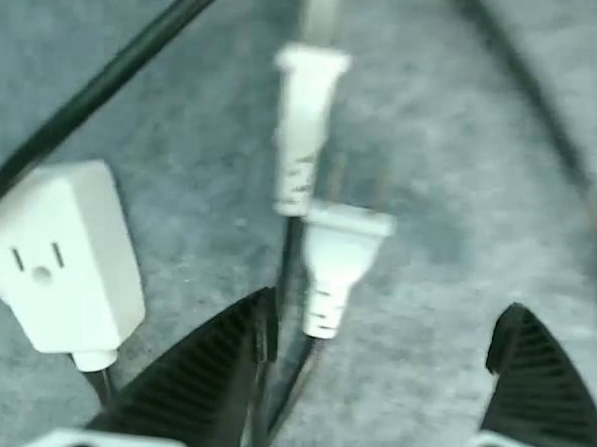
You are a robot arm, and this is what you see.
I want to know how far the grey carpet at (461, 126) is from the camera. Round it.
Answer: 5 in
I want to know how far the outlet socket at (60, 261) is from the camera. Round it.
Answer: 5 in
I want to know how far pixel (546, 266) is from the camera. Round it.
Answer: 5 in
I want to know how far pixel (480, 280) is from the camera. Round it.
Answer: 5 in
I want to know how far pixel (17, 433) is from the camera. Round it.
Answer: 6 in
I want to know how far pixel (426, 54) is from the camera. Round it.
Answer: 4 in
